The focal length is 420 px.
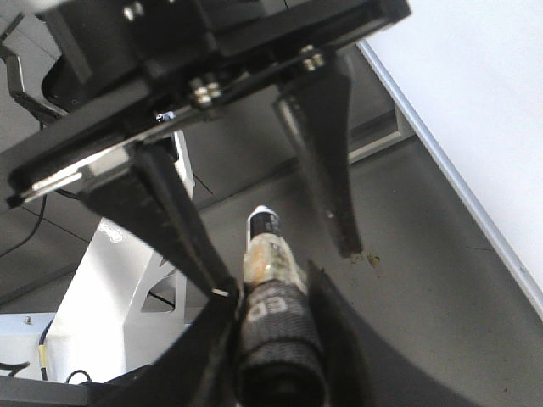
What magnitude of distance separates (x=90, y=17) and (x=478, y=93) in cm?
40.6

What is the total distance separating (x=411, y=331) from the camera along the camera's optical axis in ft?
3.29

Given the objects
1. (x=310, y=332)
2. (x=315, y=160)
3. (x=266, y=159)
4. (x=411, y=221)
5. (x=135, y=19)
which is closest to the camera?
(x=310, y=332)

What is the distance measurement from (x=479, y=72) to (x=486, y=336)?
738 mm

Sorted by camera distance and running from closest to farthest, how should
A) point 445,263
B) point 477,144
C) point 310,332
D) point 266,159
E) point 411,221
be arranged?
point 310,332, point 477,144, point 445,263, point 411,221, point 266,159

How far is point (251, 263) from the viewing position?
12.4 cm

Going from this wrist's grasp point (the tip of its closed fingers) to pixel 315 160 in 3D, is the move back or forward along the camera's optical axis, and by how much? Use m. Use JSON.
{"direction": "forward", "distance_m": 0.035}

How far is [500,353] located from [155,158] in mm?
1017

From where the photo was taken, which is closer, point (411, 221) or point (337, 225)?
point (337, 225)

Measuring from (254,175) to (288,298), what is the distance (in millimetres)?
1182

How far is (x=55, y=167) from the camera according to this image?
0.474 feet

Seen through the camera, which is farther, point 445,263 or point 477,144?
point 445,263

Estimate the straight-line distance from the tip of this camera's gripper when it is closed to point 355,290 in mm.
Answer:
1031

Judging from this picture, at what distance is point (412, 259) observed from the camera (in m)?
1.09

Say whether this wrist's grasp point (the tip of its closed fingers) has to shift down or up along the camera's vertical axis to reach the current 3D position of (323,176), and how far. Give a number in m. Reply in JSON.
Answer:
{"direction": "up", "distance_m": 0.038}

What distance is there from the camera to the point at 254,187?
1334mm

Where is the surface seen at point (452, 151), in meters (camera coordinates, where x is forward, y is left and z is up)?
(0.469, -0.205, 0.047)

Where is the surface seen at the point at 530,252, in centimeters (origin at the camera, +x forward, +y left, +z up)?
(39.2, -24.3, -5.4)

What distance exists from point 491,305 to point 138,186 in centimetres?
103.1

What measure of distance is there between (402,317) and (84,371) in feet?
2.49

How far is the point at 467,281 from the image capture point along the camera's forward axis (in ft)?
3.33

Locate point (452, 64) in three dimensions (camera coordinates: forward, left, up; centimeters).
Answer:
(45.3, -19.8, 13.9)

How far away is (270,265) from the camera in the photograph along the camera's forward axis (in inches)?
4.64

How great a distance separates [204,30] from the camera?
0.12m

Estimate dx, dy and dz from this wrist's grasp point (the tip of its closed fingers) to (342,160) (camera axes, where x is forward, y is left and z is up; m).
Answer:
(0.040, -0.024, 0.044)

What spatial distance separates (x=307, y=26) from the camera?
141 mm
